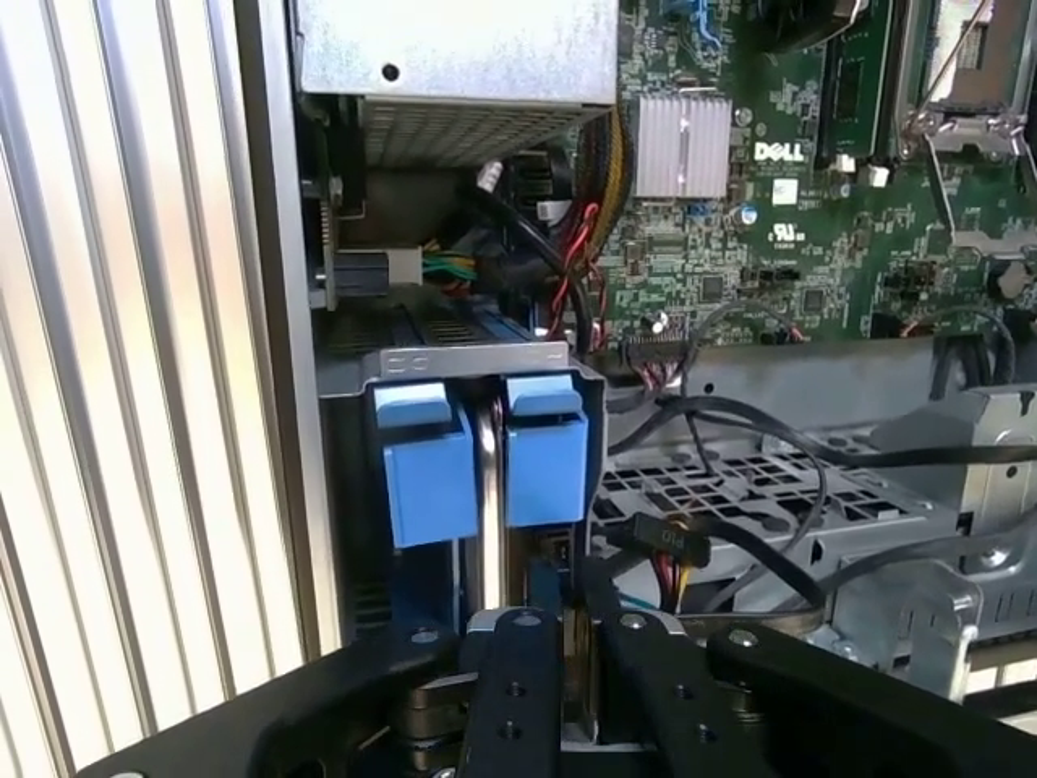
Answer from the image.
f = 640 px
Tell me how wide the blue bracket located at (x=545, y=420) is.
[A] 0.4 in
[B] 0.1 in
[C] 0.2 in
[D] 0.8 in
[D] 0.8 in
How long is the blue bracket located at (x=545, y=420) at its longest point?
[A] 1.5 in
[B] 3.0 in
[C] 11.4 in
[D] 5.8 in
[A] 1.5 in
